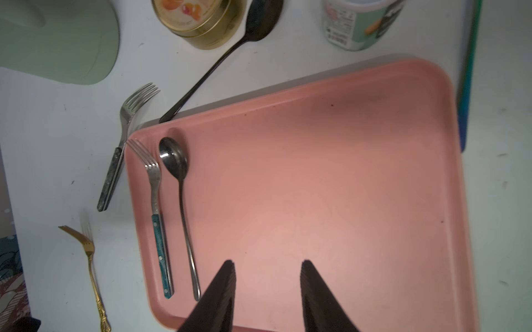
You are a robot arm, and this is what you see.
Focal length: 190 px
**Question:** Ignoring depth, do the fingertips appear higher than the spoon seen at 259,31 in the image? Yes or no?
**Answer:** No.

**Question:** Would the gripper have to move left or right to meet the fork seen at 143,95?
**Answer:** left

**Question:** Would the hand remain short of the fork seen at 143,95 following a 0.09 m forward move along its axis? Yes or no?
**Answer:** Yes.

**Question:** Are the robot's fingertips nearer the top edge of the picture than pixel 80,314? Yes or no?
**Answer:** Yes.

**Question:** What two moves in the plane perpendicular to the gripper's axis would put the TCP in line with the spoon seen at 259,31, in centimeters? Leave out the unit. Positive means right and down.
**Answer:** [-1.0, -11.8]

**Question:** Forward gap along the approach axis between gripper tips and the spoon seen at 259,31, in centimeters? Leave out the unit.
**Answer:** 17.8

